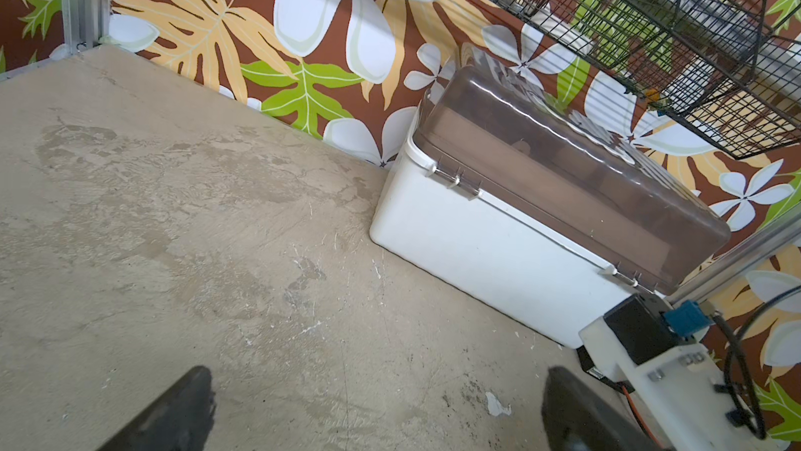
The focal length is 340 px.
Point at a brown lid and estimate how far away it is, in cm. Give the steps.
Location: (545, 159)
Edge pixels: (441, 95), (704, 260)
Size in pixels = √((704 - 441)² + (260 - 95)²) = 310 px
True size ≈ 30.9 cm
Distance from the camera = focal length × true size / size in pixels = 340 × 30.9 / 310 = 33.9 cm
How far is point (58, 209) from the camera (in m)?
0.278
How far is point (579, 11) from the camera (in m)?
0.459
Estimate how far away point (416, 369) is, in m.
0.323
